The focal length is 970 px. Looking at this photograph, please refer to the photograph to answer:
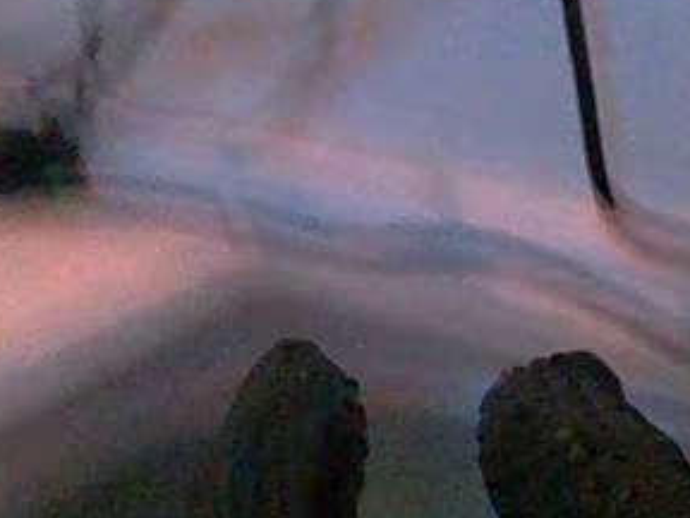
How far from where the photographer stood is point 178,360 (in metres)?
0.334

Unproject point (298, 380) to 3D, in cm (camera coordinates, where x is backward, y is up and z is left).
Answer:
(-9.5, -1.2, 0.4)

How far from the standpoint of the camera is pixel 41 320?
1.160ft

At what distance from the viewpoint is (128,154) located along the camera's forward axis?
480 mm

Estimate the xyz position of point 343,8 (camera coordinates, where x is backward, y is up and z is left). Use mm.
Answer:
(-408, 103, 0)

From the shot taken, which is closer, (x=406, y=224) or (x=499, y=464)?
(x=499, y=464)

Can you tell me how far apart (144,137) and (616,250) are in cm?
23.2

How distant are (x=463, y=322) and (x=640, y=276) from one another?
74mm

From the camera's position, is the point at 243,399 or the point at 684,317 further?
the point at 684,317

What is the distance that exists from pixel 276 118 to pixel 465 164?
9.2 cm

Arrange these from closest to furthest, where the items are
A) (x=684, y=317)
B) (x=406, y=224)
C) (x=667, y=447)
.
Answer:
(x=667, y=447) → (x=684, y=317) → (x=406, y=224)

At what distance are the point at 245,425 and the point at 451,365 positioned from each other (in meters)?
0.267

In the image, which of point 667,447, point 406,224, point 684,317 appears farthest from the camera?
point 406,224

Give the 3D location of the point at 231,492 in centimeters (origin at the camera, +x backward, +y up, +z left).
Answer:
(-7.4, -1.8, 0.9)

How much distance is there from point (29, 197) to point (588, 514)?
42.9cm

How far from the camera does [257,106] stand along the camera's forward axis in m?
0.450

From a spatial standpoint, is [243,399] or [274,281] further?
[274,281]

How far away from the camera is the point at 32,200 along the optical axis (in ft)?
1.518

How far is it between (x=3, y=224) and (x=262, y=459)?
0.385 meters

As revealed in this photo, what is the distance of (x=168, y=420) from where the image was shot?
29.9cm

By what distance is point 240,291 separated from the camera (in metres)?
0.393

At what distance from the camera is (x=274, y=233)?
1.471ft

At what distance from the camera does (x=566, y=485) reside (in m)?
0.078
